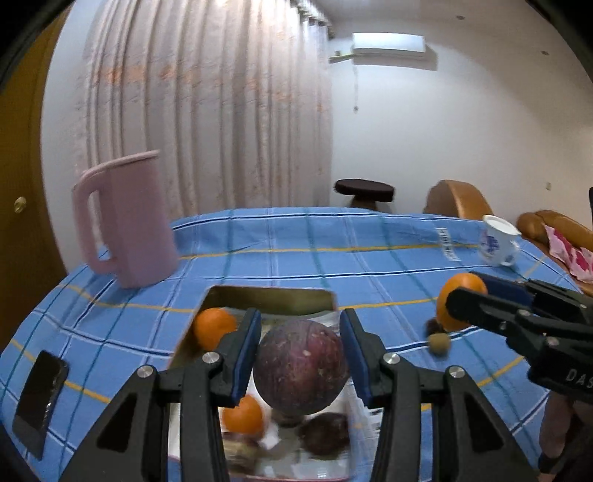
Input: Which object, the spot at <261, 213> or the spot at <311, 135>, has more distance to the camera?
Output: spot at <311, 135>
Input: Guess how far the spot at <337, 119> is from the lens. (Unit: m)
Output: 2.31
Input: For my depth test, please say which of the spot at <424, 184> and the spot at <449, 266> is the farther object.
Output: spot at <424, 184>
